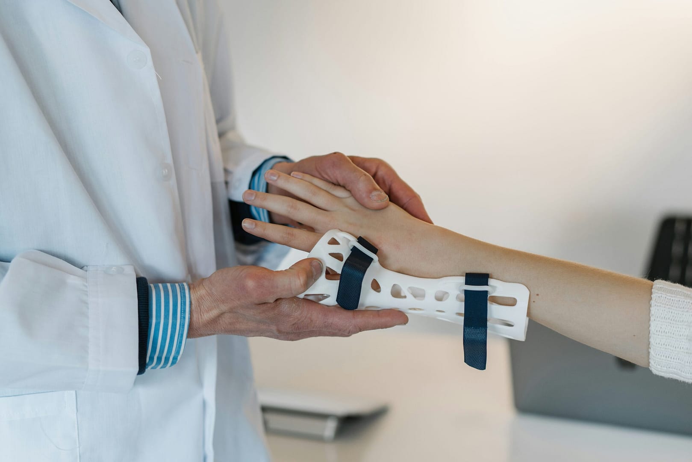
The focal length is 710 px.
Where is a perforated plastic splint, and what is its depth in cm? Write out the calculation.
Position in the image: (415, 289)
Opposite edges: (309, 256), (525, 316)
Apparent span = √((525 − 309)² + (316 − 256)²) = 224 px
Real span ≈ 19.0 cm
Distance from the camera = focal length × real span / apparent span = 710 × 19.0 / 224 = 60.2 cm
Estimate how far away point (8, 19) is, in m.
0.49
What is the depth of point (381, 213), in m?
0.65
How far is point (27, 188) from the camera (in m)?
0.49
